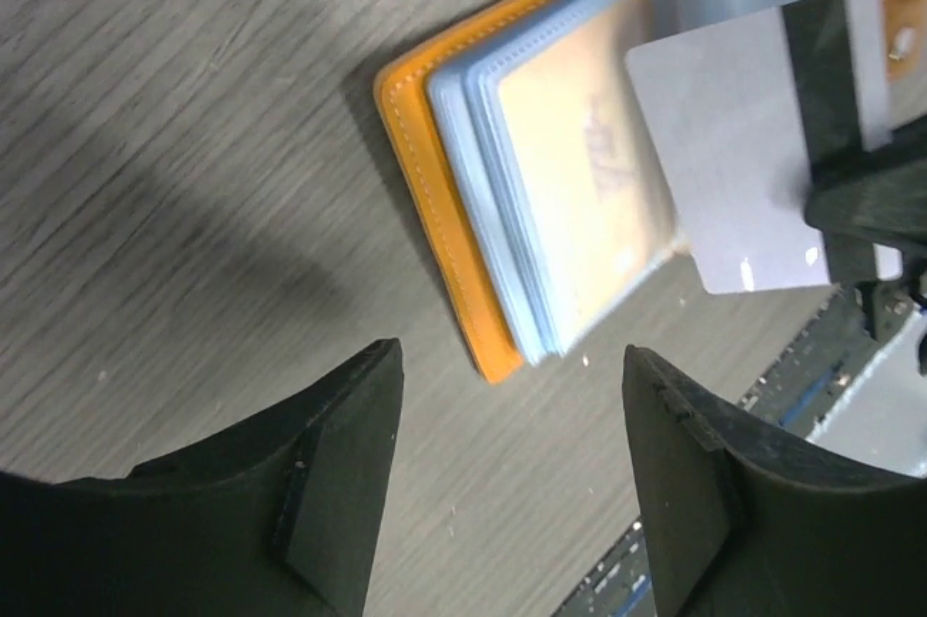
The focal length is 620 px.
Q: Quick one: lateral offset from the jaws to the orange folding card holder at column 401, row 96?
A: 0.021 meters to the left, more or less.
Q: if the hand moves 0.015 meters straight ahead, does it still fall short of the orange folding card holder at column 401, row 96
Yes or no?
A: yes
